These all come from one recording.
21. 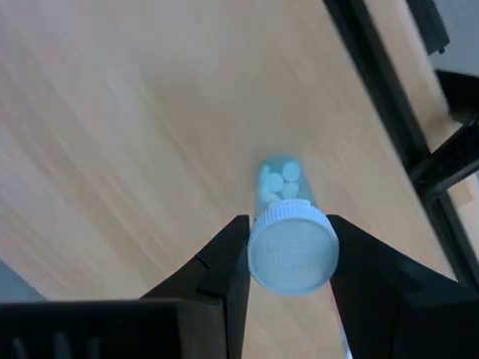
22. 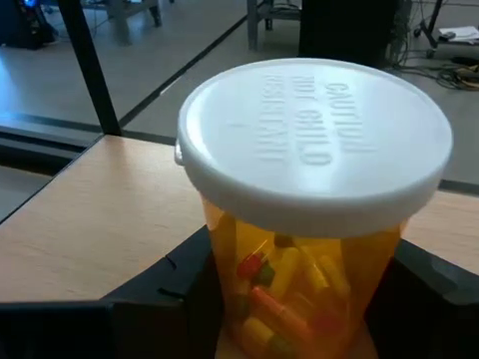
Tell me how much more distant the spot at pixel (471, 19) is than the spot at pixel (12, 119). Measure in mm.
944 mm.
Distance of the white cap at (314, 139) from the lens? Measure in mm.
44 mm.
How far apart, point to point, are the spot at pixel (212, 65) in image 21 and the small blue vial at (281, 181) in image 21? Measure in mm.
56 mm.
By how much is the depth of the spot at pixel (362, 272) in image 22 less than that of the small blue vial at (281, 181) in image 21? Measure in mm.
78 mm.
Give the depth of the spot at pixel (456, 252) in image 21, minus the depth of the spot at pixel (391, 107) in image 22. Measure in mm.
146 mm.
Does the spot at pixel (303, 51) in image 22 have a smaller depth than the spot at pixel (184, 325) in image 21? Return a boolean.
False
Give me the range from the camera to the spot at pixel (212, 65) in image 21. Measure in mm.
135 mm.
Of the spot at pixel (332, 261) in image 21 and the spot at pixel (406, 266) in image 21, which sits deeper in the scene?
The spot at pixel (332, 261) in image 21.
